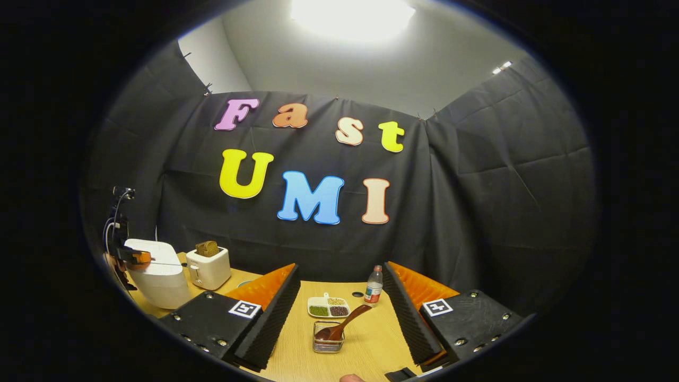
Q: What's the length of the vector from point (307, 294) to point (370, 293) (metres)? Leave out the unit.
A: 0.273
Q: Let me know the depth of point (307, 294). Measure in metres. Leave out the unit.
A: 0.604
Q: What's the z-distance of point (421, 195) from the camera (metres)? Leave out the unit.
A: 1.015
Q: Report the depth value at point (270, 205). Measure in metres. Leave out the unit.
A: 0.915
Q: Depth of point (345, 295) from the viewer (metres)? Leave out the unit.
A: 0.617
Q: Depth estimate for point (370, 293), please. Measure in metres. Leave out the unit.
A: 0.522
